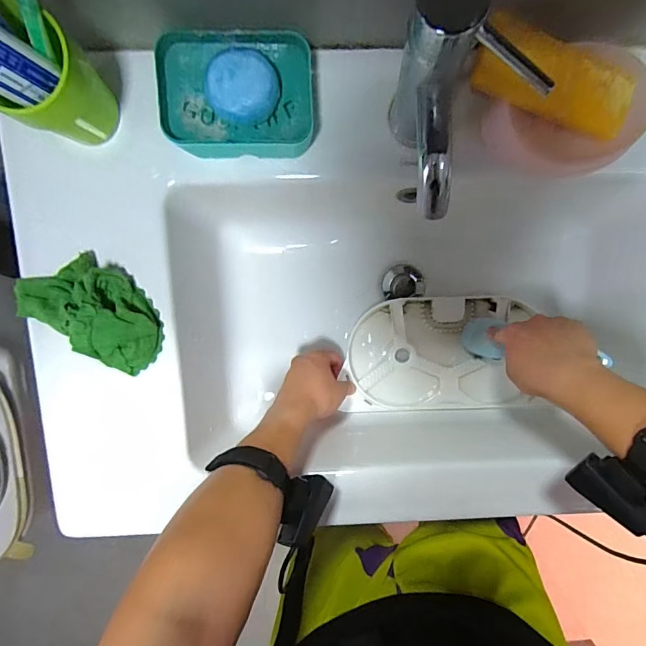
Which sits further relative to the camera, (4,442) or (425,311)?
(4,442)

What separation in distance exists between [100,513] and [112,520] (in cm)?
1.7

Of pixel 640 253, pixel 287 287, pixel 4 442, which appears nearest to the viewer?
pixel 640 253

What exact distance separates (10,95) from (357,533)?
692 mm

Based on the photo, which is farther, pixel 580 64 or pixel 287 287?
pixel 287 287

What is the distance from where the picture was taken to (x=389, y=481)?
490 mm

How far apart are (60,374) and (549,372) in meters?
0.50

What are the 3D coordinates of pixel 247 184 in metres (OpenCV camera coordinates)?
(-0.083, -0.158, 0.556)

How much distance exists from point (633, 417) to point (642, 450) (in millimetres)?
26

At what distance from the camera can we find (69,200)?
1.572 ft

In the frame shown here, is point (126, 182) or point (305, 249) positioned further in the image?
point (305, 249)

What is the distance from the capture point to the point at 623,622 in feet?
3.63

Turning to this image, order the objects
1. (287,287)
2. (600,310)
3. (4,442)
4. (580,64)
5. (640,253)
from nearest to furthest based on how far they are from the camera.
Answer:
1. (580,64)
2. (640,253)
3. (600,310)
4. (287,287)
5. (4,442)

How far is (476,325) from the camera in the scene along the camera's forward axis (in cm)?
54.8

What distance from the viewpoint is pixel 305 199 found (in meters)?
0.60

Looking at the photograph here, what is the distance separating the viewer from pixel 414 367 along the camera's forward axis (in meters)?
0.57

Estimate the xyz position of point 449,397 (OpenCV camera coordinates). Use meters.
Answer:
(0.177, 0.104, 0.568)

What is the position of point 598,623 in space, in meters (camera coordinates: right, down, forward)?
(0.866, 0.943, 1.146)

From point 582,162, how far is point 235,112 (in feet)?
1.08

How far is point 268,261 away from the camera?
599 millimetres

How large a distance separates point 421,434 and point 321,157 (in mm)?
373

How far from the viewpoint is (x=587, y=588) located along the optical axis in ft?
3.93

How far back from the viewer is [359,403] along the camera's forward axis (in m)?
0.57
